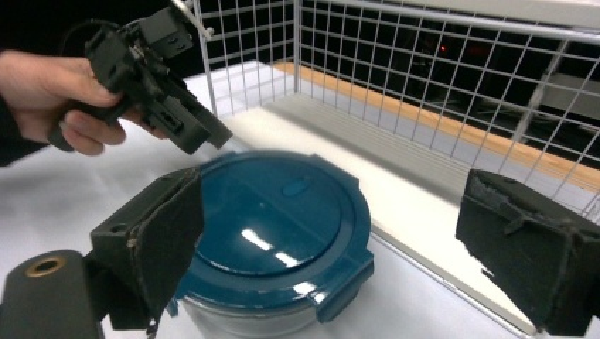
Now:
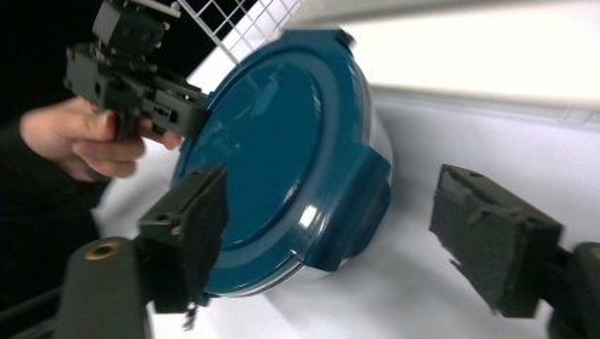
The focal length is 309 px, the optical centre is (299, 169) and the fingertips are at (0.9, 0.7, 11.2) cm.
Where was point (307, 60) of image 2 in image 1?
[336, 188]
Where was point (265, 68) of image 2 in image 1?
[299, 168]
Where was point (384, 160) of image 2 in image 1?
[372, 269]
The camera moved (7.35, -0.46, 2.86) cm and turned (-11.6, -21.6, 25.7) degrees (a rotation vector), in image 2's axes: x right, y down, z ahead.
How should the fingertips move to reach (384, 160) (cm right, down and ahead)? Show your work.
Match in image 1: (372, 269)
Lens distortion: small
Without the rotation = (372, 269) rotated by (11.6, 21.6, -25.7) degrees = (536, 141)
Parallax in x = 536 - 384 = 152 px
Pixels from centre = 536 - 299 = 237 px
Depth = (focal length * move right - pixels from centre * move ahead) / parallax = (309 * 7.35 - 237 * 2.86) / 152 = (2271.15 - 677.82) / 152 = 1593.33 / 152 = 10.5 cm
Right of the camera = (x - centre x) * depth / focal length = (384 - 299) * 10.5 / 309 = 2.9 cm
Down from the camera = (y - centre y) * depth / focal length = (160 - 169) * 10.5 / 309 = -0.3 cm
From the fingertips = (right, down, depth) - fingertips = (2.9, -0.3, 10.5) - (0.9, 0.7, 11.2) = (2.0, -1.0, -0.7) cm
If I closed now, would that point be between the fingertips? maybe
